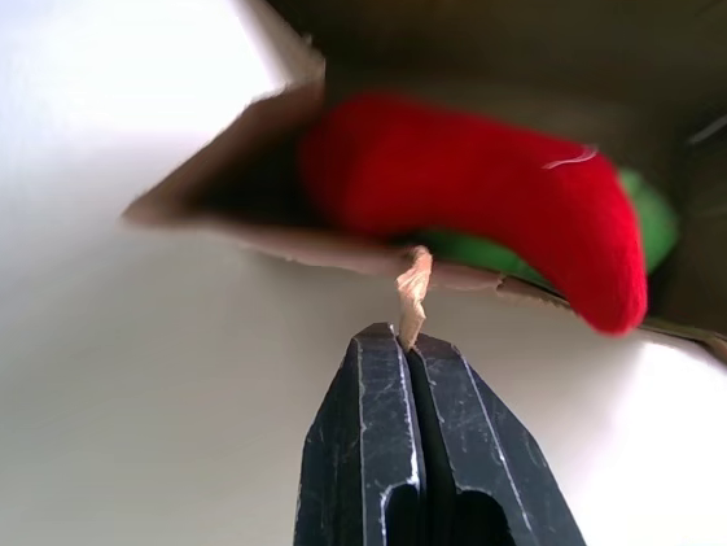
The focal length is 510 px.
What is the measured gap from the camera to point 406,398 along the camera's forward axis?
0.222 feet

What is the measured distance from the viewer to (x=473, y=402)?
68 millimetres

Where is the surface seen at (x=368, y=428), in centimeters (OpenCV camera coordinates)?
(0.1, 1.9, 6.2)

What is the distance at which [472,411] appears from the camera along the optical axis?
6.7 centimetres

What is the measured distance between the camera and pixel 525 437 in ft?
0.213

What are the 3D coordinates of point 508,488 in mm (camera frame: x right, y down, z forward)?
(17, 25, 58)

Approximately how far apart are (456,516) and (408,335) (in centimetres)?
3.0

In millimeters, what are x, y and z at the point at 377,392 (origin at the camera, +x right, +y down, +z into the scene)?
(2, 16, 68)

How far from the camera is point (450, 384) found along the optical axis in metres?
0.071

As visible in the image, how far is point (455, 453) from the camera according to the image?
60 mm

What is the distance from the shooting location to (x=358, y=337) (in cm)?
8.2

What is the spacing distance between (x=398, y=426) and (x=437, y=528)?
1.2 centimetres

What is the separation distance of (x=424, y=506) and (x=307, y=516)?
14 mm

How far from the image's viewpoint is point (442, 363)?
0.075 metres

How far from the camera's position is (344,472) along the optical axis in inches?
2.29
